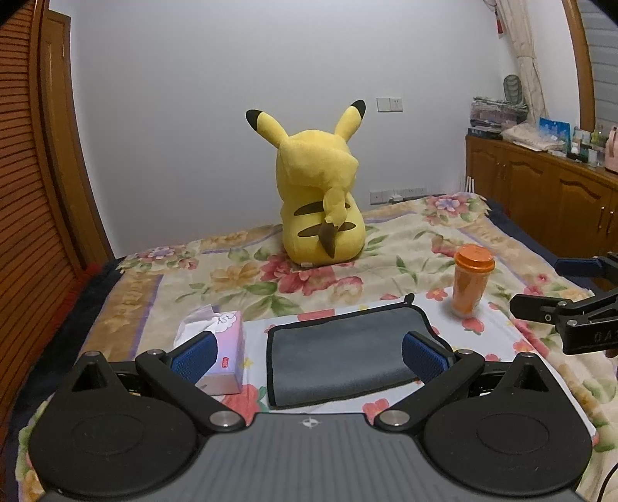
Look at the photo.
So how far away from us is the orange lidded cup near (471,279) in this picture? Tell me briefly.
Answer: Roughly 47 centimeters from the viewpoint.
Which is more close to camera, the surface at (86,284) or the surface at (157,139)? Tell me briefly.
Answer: Going with the surface at (86,284).
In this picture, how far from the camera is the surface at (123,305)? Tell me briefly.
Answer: Looks like 65 centimeters.
